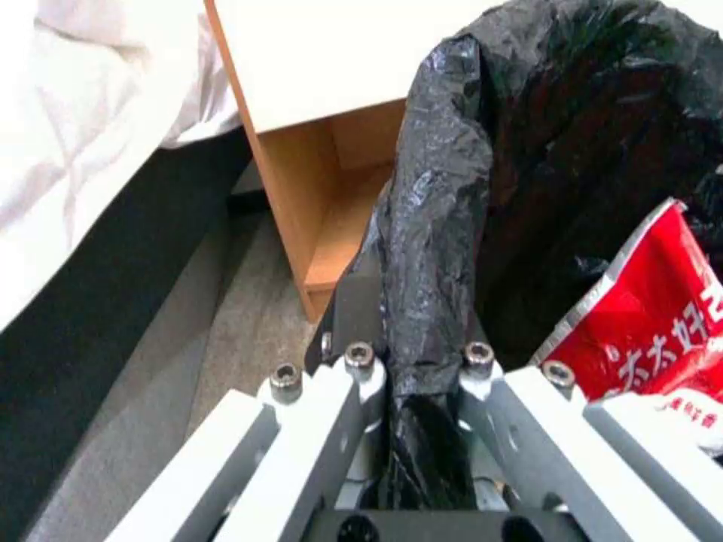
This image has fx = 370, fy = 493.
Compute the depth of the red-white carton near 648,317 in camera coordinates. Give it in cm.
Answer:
20 centimeters
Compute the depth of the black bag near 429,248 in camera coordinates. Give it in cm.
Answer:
10 centimeters
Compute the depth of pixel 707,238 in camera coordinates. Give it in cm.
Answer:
19 centimeters
